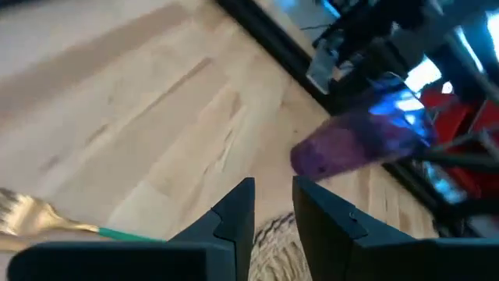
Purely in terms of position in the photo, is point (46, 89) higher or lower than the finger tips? Higher
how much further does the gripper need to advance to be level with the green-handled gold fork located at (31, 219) 4.3cm
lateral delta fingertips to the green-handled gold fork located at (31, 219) Left: 15.8cm
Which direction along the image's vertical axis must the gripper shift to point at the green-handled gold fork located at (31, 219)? Down
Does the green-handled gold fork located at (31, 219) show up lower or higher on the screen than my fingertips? Lower
